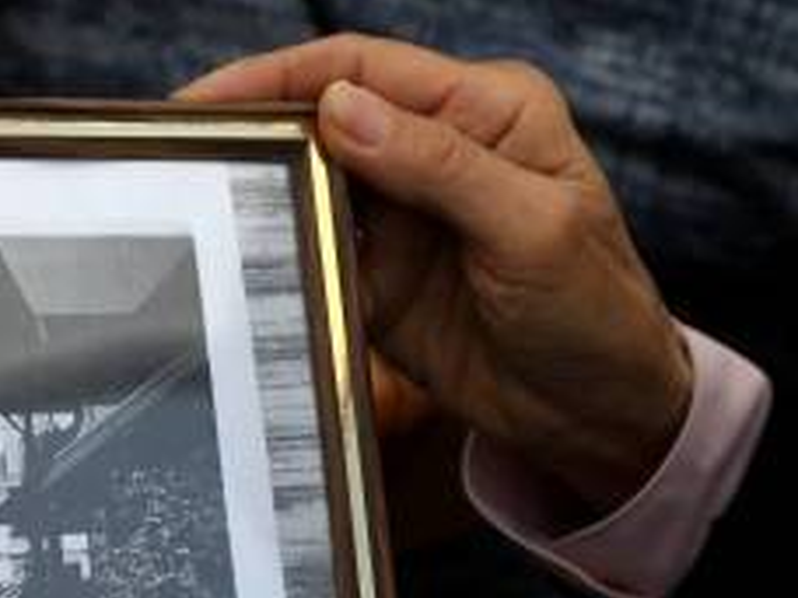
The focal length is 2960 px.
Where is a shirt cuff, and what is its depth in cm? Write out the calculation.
Position in the image: (656, 508)
Opposite edges: (530, 550), (771, 407)
Size in pixels = sqrt((771 - 530)^2 + (550 - 407)^2) = 280 px
Actual size: about 7.6 cm
Depth = focal length * actual size / size in pixels = 2960 * 7.6 / 280 = 80.3 cm
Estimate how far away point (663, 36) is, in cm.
82.5
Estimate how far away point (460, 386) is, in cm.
76.0
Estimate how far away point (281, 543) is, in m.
0.625
